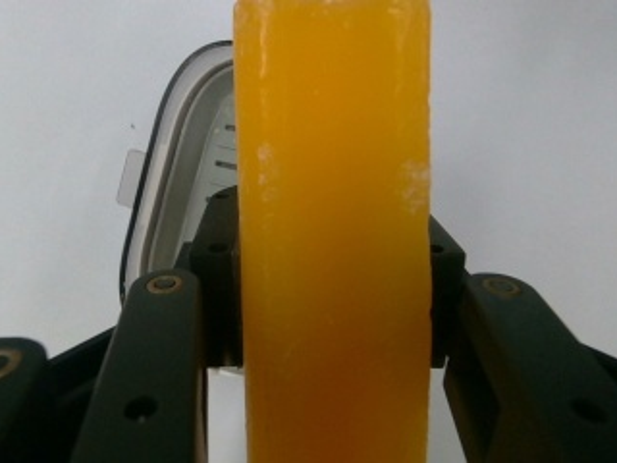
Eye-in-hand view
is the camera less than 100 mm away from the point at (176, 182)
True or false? False.
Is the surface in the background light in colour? Yes, the background surface is light in colour.
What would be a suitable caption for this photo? Dark gripper holding an orange block
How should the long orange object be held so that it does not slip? Firmly and evenly from both sides.
